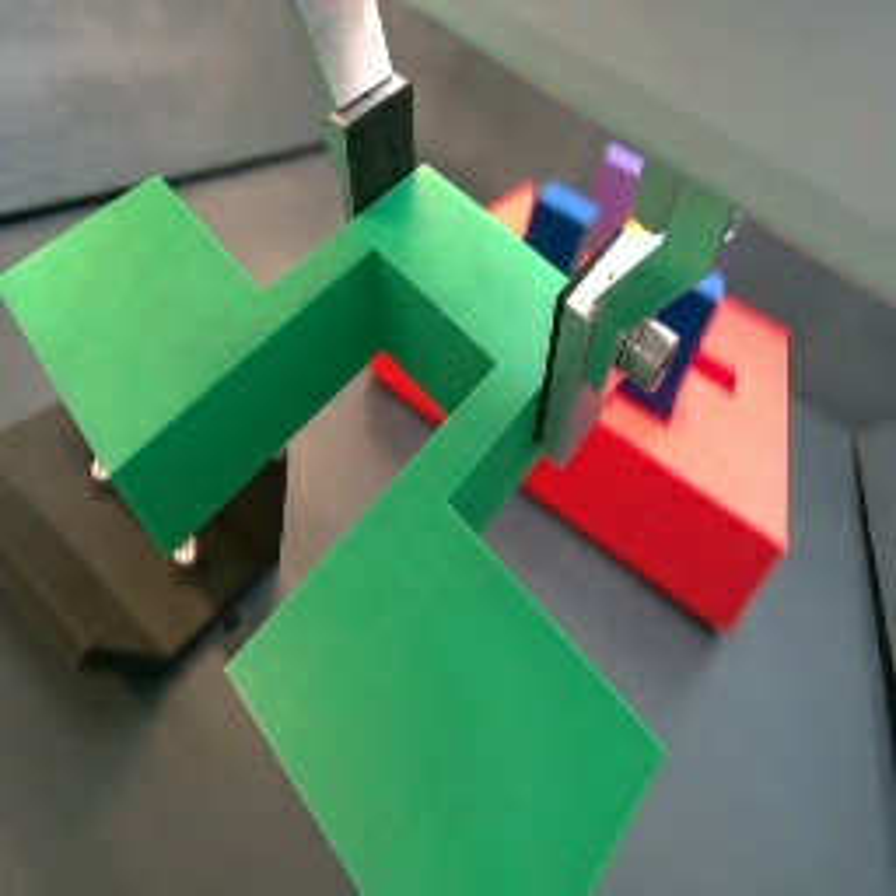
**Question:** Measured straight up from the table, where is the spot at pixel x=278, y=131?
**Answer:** about 18 millimetres

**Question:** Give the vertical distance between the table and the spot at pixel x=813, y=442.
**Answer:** about 0 millimetres

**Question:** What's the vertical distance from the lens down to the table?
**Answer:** about 192 millimetres

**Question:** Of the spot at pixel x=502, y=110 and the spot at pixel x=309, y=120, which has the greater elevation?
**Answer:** the spot at pixel x=502, y=110

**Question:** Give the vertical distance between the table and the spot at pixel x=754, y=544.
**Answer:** about 49 millimetres

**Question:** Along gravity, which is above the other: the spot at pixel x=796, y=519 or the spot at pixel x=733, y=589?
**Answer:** the spot at pixel x=733, y=589

